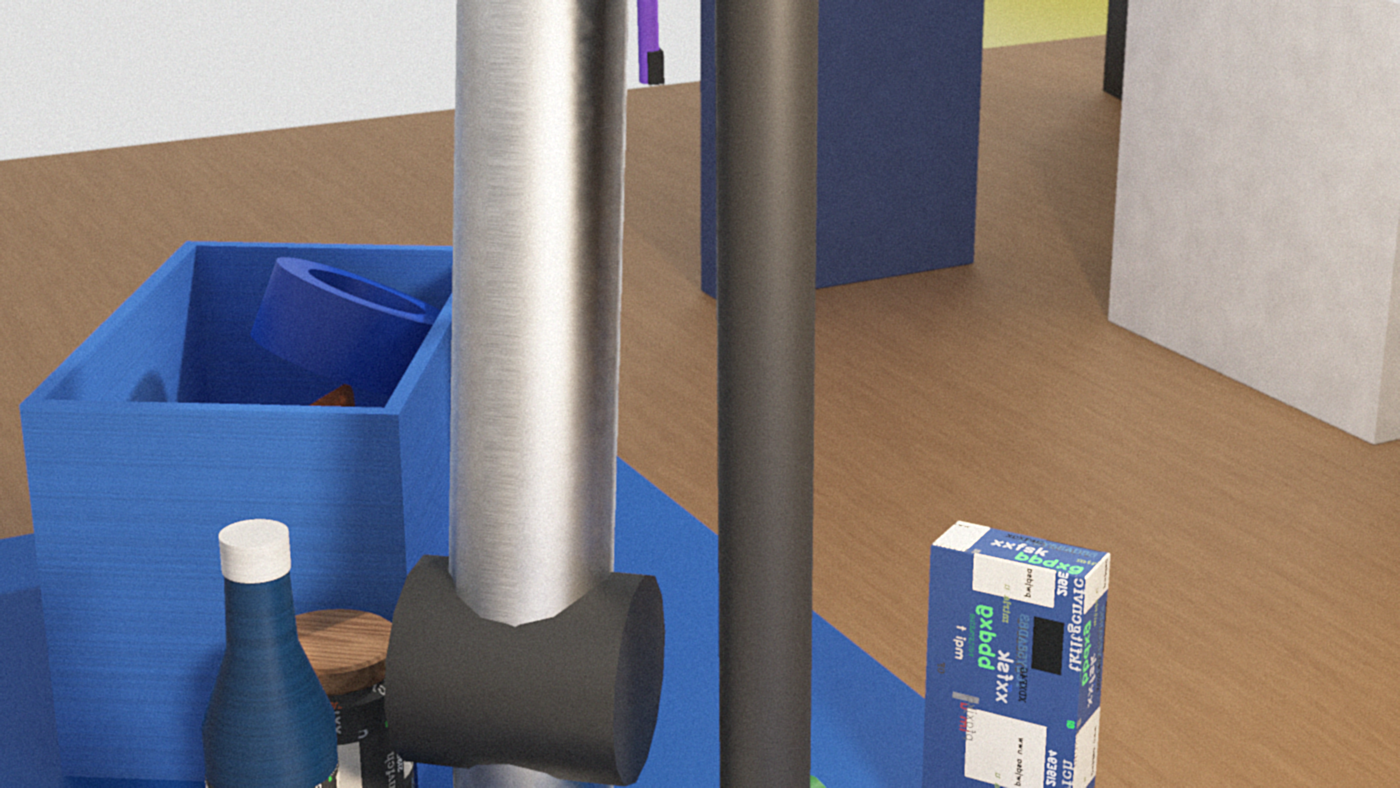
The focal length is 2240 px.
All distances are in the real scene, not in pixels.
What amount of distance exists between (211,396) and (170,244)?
3.431m

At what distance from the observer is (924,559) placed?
3274 mm

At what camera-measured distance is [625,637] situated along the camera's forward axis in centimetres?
103.0

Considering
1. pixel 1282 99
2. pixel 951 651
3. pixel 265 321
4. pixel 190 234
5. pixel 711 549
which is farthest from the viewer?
pixel 190 234

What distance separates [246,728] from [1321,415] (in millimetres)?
3065

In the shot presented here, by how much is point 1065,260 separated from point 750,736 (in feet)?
12.489

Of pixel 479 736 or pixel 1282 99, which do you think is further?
pixel 1282 99

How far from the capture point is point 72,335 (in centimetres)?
423.2

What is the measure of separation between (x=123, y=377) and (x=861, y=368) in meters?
2.814

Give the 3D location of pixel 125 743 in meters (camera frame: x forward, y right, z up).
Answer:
(1.234, -0.316, -0.192)

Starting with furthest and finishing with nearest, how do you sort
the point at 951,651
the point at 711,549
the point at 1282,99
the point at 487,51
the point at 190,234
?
1. the point at 190,234
2. the point at 1282,99
3. the point at 711,549
4. the point at 951,651
5. the point at 487,51

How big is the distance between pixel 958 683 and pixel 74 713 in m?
0.484

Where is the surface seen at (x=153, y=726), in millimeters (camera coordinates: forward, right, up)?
(1229, -300, -182)

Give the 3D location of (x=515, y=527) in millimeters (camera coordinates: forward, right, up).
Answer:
(1024, -84, -61)

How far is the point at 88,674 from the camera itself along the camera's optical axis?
1220 millimetres

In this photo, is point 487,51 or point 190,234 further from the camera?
point 190,234

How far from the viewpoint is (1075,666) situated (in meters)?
1.103

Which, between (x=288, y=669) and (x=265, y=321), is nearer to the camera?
(x=288, y=669)

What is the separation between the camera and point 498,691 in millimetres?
1029

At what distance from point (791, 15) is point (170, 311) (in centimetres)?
65.6

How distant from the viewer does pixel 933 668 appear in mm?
1145

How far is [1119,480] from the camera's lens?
355.2 centimetres

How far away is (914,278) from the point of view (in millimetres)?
4551
